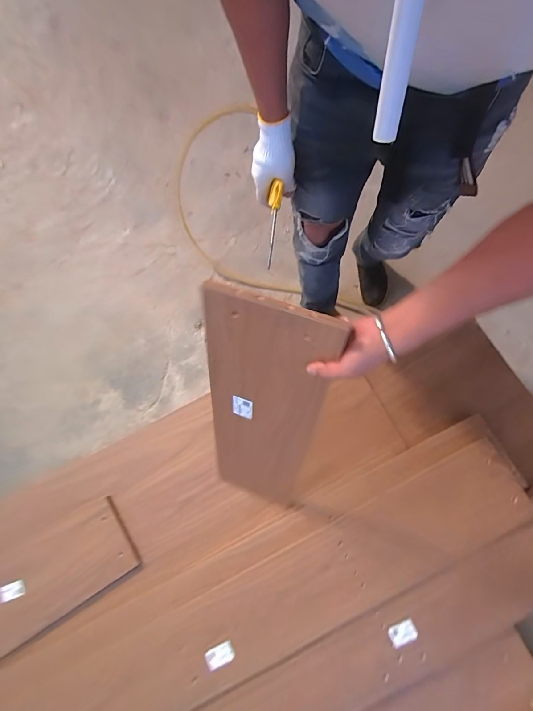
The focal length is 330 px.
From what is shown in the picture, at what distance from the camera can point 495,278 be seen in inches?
13.76

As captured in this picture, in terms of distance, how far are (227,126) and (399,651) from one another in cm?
176.5

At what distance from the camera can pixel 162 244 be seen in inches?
51.30

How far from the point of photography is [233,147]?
1311 millimetres

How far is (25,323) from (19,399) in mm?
291

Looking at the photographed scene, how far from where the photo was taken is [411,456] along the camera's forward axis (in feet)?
2.92

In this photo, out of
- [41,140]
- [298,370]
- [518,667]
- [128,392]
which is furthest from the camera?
[41,140]

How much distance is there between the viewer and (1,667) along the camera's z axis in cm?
86.3

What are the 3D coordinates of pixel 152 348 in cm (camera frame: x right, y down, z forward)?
(-41.5, -2.5, 118.6)

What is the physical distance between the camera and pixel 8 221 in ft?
4.26

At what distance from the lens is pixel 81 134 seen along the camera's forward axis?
54.62 inches

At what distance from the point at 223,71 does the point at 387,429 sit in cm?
166.8

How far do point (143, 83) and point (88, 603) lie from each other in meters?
1.97

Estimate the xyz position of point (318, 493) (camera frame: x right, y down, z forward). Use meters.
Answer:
(0.142, 0.375, 0.888)

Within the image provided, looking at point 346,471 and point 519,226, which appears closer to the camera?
point 519,226

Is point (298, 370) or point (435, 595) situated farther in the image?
point (435, 595)

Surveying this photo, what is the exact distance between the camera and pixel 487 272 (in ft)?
1.18

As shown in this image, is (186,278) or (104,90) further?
(104,90)

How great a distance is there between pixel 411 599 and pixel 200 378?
0.88 m

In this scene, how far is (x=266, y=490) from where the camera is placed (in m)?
0.86

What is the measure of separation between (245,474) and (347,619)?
0.43 meters

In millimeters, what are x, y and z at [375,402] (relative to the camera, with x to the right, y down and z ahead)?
(316, 136, 943)

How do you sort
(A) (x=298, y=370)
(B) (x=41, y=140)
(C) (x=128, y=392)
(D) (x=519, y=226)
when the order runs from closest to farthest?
(D) (x=519, y=226), (A) (x=298, y=370), (C) (x=128, y=392), (B) (x=41, y=140)
